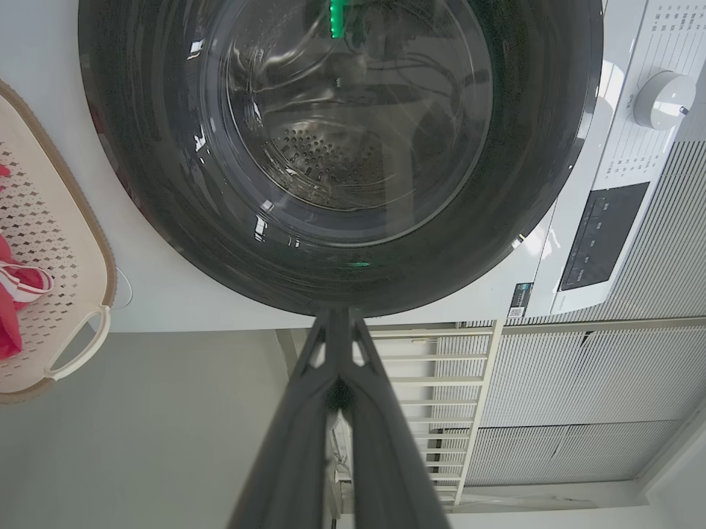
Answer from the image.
| the door located at (x=158, y=184) z distance from camera | 0.396 m |
| distance camera to the basket located at (x=92, y=242) | 0.464 m |
| sensor-to-white railing located at (x=437, y=382) distance | 2.034 m |
| extra camera distance the point at (x=637, y=189) compared to the point at (x=163, y=27) | 0.113 m |
